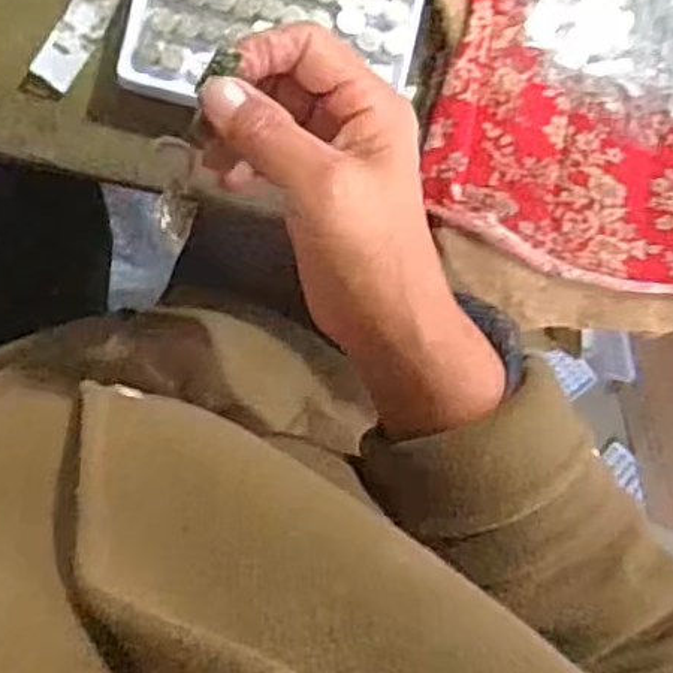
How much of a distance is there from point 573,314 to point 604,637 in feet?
0.53

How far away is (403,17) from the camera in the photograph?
1.291ft

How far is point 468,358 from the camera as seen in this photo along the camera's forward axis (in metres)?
0.32

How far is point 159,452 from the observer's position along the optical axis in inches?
11.09

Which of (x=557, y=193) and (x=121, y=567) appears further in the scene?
(x=557, y=193)

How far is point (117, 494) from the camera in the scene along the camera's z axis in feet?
0.88

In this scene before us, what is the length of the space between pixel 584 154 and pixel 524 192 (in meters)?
0.04

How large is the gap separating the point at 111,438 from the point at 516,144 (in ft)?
0.81

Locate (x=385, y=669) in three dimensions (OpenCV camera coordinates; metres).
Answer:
(0.013, 0.088, 0.239)

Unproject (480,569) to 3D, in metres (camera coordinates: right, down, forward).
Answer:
(0.054, 0.087, 0.334)

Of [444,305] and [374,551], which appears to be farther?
[444,305]

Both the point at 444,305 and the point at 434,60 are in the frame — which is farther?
the point at 434,60

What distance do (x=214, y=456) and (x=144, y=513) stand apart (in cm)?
2.9

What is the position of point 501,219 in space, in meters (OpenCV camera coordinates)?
(0.081, -0.058, 0.418)

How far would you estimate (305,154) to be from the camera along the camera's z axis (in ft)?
0.96

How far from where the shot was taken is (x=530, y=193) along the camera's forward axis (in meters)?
0.42

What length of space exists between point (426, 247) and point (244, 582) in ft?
0.45

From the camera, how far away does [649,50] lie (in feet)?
1.39

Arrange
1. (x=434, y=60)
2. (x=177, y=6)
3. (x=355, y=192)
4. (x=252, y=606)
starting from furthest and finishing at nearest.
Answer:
(x=434, y=60), (x=177, y=6), (x=355, y=192), (x=252, y=606)

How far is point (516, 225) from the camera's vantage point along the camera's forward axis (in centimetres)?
42.0

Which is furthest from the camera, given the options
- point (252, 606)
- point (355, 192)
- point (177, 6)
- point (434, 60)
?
point (434, 60)

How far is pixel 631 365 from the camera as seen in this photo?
1098mm

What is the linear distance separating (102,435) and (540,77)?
277 mm
